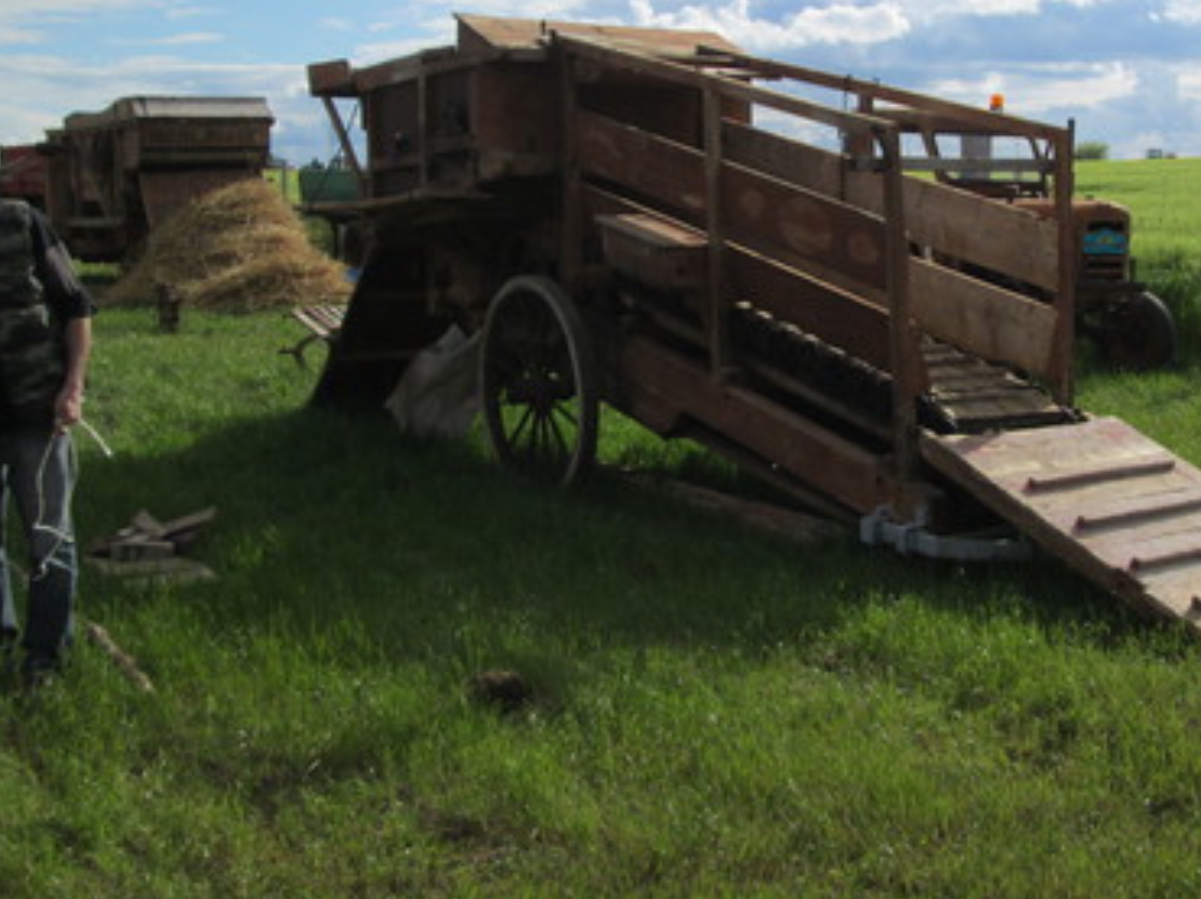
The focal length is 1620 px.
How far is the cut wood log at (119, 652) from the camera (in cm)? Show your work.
Opposite edges: (86, 620), (152, 693)
True size ≈ 34.7 cm
Apparent size = √((152 − 86)² + (693 − 620)²) = 98 px
Depth = focal length × true size ÷ apparent size = 1620 × 34.7 ÷ 98 = 573.6 cm
